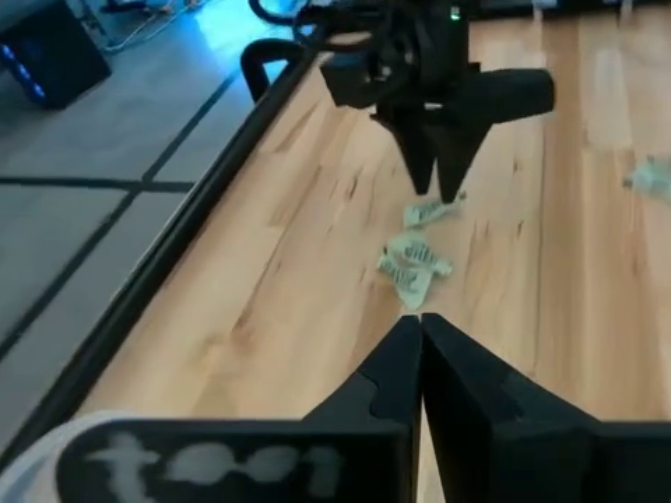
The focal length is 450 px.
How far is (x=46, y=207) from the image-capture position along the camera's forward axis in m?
2.392

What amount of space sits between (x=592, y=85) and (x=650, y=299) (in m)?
0.285

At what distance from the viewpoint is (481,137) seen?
13.19 inches

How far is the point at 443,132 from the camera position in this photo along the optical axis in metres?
0.321

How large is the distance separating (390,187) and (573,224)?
17.0 centimetres

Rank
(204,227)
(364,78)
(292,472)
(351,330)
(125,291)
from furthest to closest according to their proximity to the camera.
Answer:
(204,227), (125,291), (351,330), (364,78), (292,472)

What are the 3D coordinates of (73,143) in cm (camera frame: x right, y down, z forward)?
(-152.8, -63.6, 282.2)

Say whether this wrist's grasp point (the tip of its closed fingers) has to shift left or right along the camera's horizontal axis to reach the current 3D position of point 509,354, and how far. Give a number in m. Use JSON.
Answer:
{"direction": "right", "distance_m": 0.095}

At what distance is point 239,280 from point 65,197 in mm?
2392

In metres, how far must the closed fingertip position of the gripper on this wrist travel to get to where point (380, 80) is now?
0.228

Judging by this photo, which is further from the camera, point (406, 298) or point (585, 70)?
point (585, 70)

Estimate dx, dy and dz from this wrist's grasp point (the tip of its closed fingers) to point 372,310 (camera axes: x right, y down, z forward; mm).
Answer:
(8, 25, 239)

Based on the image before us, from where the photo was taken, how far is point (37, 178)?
2.641m

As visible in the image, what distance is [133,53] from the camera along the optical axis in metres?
3.643

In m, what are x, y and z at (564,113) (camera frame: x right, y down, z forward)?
(0.236, -0.142, 0.446)

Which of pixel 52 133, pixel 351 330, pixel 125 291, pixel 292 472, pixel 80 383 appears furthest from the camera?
pixel 52 133

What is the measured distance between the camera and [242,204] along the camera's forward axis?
482 mm

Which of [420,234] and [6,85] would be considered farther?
[6,85]

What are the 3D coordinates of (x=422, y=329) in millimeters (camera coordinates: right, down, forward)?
(18, 16, 93)

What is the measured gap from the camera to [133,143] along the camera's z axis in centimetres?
264.1

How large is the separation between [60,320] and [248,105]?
1449 mm

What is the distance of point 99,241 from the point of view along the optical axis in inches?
81.81

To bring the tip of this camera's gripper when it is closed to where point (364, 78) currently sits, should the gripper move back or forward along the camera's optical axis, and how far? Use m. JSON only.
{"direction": "forward", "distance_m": 0.186}

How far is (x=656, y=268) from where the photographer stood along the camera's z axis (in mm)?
302

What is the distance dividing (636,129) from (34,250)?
94.32 inches

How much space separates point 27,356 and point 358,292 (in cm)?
177.9

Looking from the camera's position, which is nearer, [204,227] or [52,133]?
[204,227]
